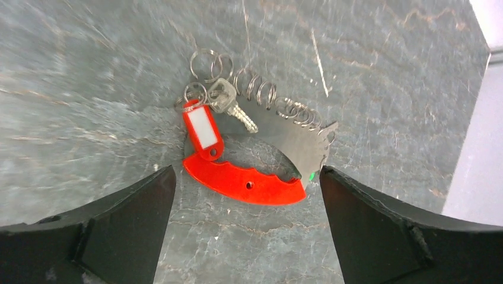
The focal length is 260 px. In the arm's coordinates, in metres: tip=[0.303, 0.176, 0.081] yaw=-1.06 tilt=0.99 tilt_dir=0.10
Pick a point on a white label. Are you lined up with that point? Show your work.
White label: at (201, 133)
Where the gripper would land, going straight down: (208, 163)
Error right in the image ~ -0.006 m
Error up in the image ~ 0.024 m
Image right, in the arm's axes = (cos(yaw), sin(yaw)) = (cos(-1.06), sin(-1.06)) = (0.489, -0.872)
Image up, in the arm's axes = (-sin(yaw), cos(yaw)) = (0.872, 0.489)
Move = error right * image right + error up * image up = -0.006 * (0.489, -0.872) + 0.024 * (0.872, 0.489) = (0.018, 0.017) m
Goal = tip + move = (0.303, 0.176) + (0.018, 0.017) = (0.321, 0.193) m
Distance to move = sqrt(0.018**2 + 0.017**2) = 0.025 m
Lined up (within 0.02 m)? 0.025 >= 0.02, so no
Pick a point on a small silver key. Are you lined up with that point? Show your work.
Small silver key: at (228, 105)
Where the gripper would land, going straight down: (208, 163)
Error right in the image ~ 0.018 m
Error up in the image ~ 0.047 m
Image right, in the arm's axes = (cos(yaw), sin(yaw)) = (cos(-1.06), sin(-1.06)) = (0.489, -0.872)
Image up, in the arm's axes = (-sin(yaw), cos(yaw)) = (0.872, 0.489)
Move = error right * image right + error up * image up = 0.018 * (0.489, -0.872) + 0.047 * (0.872, 0.489) = (0.050, 0.007) m
Goal = tip + move = (0.303, 0.176) + (0.050, 0.007) = (0.353, 0.183) m
Distance to move = sqrt(0.050**2 + 0.007**2) = 0.050 m
Lined up (within 0.02 m)? 0.050 >= 0.02, so no
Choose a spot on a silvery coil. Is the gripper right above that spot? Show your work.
Silvery coil: at (270, 97)
Where the gripper would land, going straight down: (208, 163)
Error right in the image ~ 0.060 m
Error up in the image ~ 0.057 m
Image right, in the arm's axes = (cos(yaw), sin(yaw)) = (cos(-1.06), sin(-1.06)) = (0.489, -0.872)
Image up, in the arm's axes = (-sin(yaw), cos(yaw)) = (0.872, 0.489)
Move = error right * image right + error up * image up = 0.060 * (0.489, -0.872) + 0.057 * (0.872, 0.489) = (0.079, -0.024) m
Goal = tip + move = (0.303, 0.176) + (0.079, -0.024) = (0.382, 0.152) m
Distance to move = sqrt(0.079**2 + (-0.024)**2) = 0.083 m
Lined up (within 0.02 m)? 0.083 >= 0.02, so no
